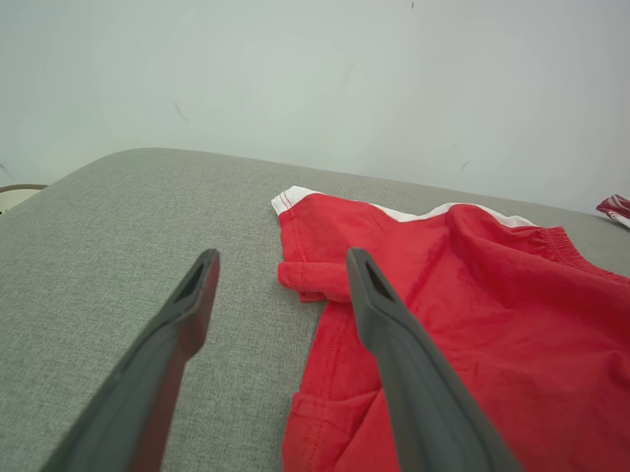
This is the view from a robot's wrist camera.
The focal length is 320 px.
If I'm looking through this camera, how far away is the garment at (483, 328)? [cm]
22.5 cm
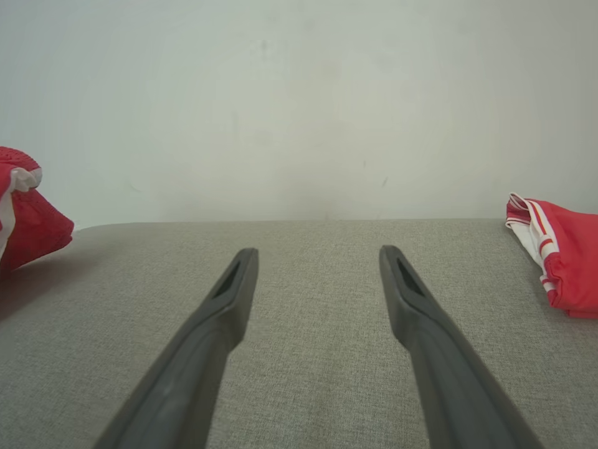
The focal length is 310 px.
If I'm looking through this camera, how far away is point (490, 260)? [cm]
26.2 cm
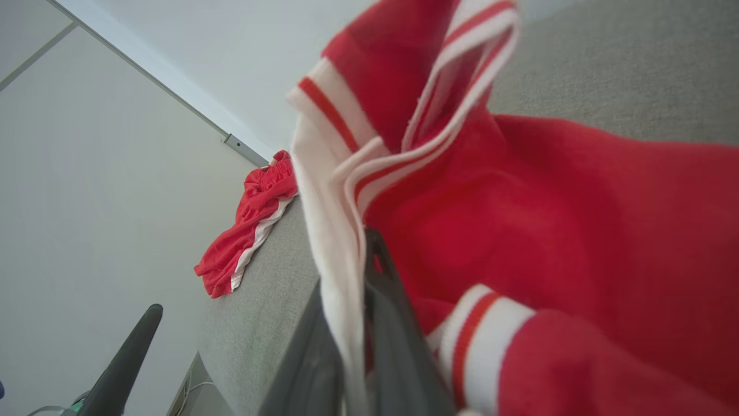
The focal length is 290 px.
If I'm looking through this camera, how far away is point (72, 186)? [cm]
75.9 cm
